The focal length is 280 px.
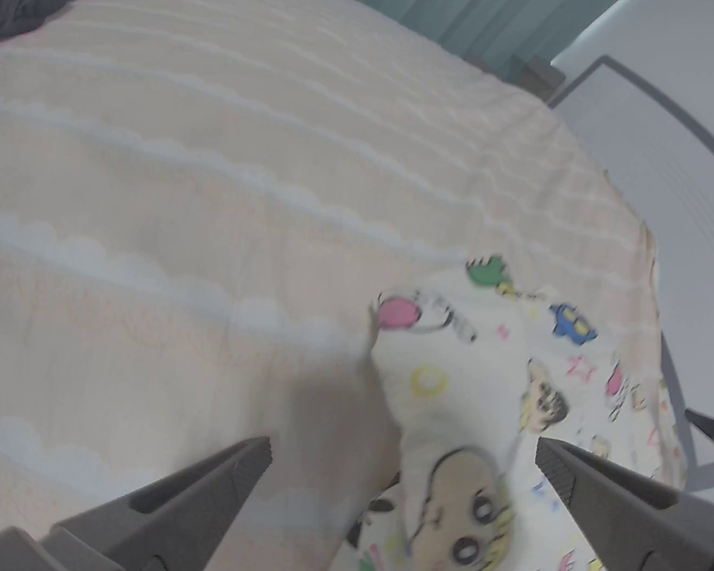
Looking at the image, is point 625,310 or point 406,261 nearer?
point 406,261

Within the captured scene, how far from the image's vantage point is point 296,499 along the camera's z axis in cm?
8.6

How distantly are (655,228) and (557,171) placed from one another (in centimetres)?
46.6

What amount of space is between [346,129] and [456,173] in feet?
0.41

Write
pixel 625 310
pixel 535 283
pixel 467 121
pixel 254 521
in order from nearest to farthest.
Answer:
pixel 254 521, pixel 535 283, pixel 625 310, pixel 467 121

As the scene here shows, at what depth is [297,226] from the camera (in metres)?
0.16

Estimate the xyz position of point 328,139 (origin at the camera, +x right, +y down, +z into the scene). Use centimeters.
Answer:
(-2.4, -11.4, 21.1)

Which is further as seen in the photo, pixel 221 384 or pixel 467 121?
pixel 467 121

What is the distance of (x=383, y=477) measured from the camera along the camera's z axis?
10.9cm

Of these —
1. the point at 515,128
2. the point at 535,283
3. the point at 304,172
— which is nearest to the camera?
the point at 304,172

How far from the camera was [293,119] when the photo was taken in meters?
0.21

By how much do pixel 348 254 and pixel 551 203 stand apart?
1.210 ft

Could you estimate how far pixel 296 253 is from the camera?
14.7 cm

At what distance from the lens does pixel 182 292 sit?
0.345 feet

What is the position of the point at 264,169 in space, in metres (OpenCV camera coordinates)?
(-0.058, -0.071, 0.167)

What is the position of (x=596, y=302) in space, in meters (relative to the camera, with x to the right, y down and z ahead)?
(0.309, 0.018, 0.286)

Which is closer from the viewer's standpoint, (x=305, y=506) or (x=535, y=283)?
(x=305, y=506)

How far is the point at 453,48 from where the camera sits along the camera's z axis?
1.14m

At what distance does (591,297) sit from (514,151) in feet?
0.92

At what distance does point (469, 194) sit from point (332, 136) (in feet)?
0.48

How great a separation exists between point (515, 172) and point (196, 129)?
40.3 cm

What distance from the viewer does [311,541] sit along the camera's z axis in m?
0.08

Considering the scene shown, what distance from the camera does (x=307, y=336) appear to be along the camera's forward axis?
0.412ft
